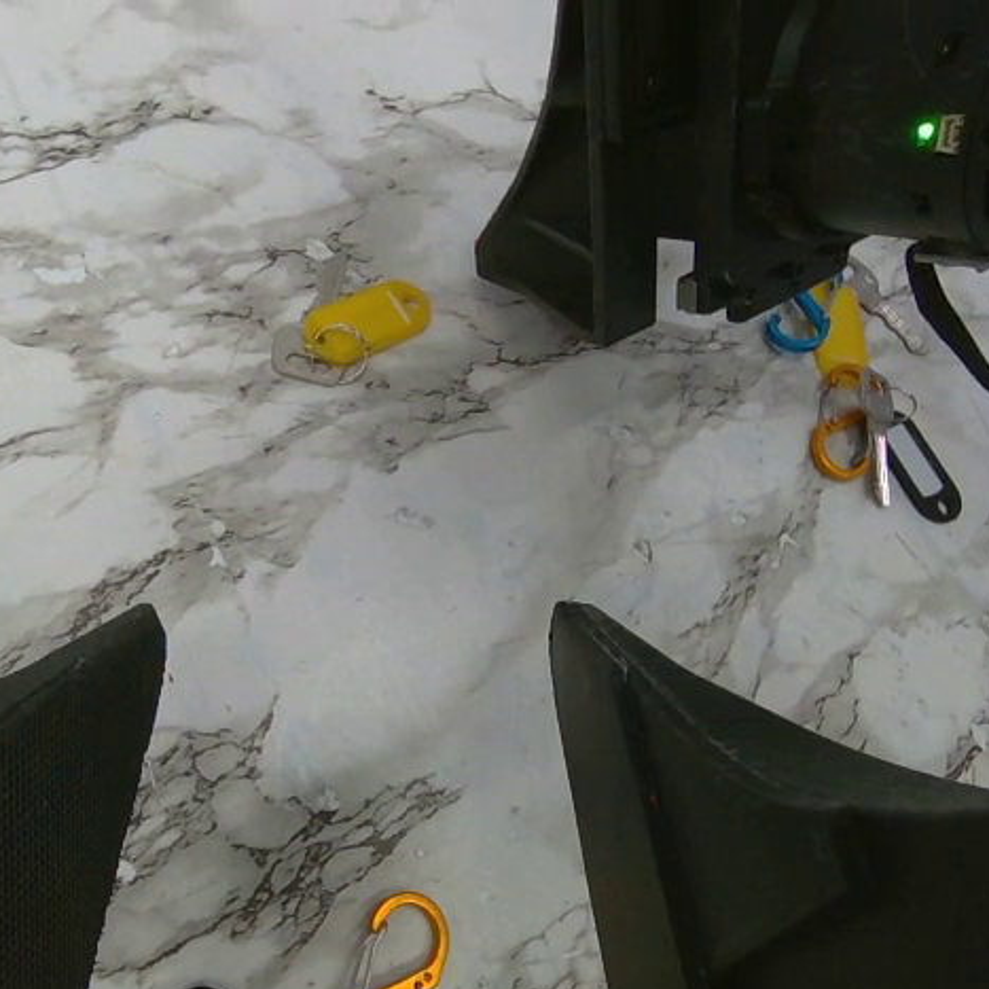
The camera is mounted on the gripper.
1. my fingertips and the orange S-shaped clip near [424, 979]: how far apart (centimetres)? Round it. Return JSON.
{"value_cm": 12}
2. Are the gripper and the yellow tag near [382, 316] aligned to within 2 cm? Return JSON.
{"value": false}
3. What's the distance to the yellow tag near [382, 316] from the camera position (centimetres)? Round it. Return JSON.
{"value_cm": 28}
